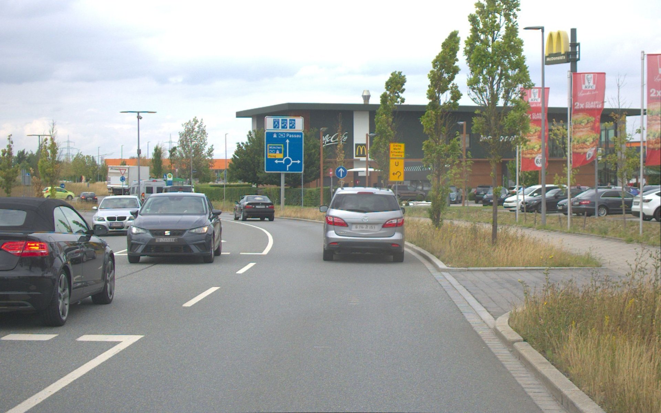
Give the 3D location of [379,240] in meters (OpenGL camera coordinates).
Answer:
(1.05, -0.78, -24.12)

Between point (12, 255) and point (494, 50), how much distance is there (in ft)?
53.6

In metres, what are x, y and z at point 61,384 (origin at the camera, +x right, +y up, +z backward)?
(-2.06, -1.40, -9.12)

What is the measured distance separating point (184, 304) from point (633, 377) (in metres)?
8.41

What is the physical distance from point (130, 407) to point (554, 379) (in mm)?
3300

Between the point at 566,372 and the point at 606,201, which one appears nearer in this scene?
the point at 566,372

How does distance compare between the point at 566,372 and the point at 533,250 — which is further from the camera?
the point at 533,250

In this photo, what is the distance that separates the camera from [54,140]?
3005 inches

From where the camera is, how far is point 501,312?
1501 centimetres

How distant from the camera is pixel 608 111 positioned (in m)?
49.2

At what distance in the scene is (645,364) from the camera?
850cm

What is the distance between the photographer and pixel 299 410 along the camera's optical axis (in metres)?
8.18

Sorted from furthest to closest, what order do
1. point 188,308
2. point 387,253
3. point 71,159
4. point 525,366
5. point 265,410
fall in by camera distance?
point 71,159 > point 387,253 > point 188,308 > point 525,366 > point 265,410

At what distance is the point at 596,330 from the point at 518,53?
599 inches

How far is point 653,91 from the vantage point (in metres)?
41.6

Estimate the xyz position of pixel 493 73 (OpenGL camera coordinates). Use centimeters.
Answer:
(379, 295, -2715)

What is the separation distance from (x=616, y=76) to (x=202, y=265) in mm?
30139

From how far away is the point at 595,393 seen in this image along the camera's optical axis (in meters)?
8.41

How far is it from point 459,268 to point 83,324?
10.2m

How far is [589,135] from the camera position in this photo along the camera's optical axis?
49322mm

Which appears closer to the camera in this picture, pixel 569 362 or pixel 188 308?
pixel 569 362

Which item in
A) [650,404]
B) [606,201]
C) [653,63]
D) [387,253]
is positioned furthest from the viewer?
[606,201]

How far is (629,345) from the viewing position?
373 inches
